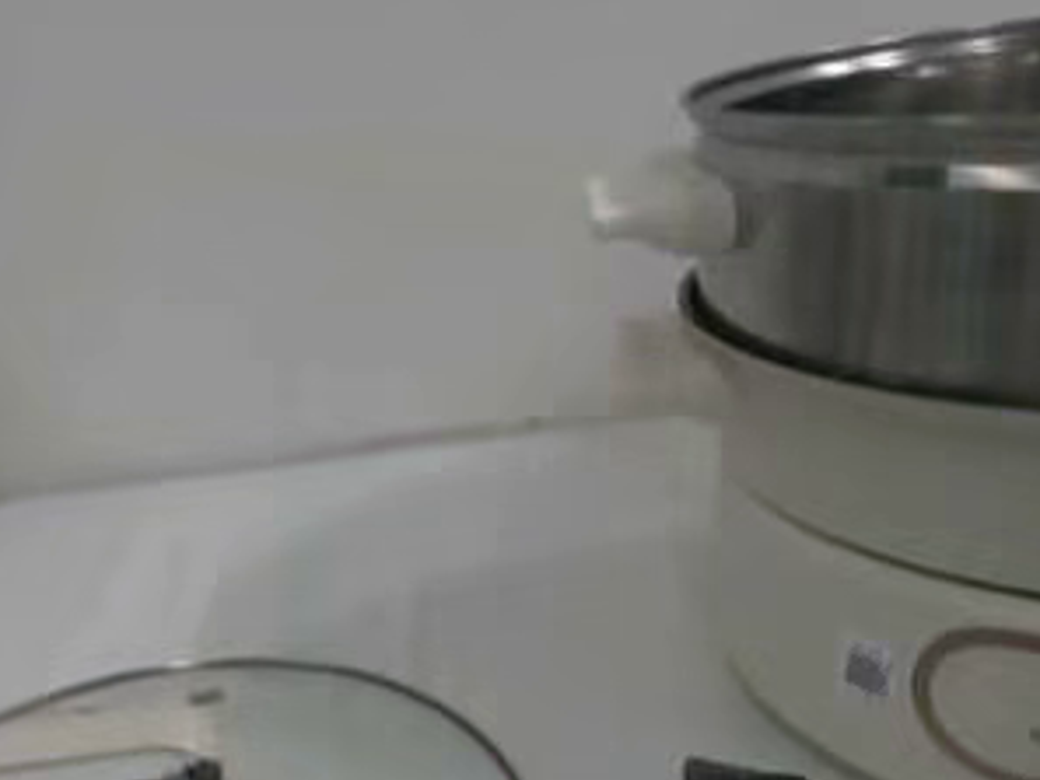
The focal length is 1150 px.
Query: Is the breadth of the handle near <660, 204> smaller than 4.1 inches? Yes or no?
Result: yes
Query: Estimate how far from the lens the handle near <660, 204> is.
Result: around 14.4 inches
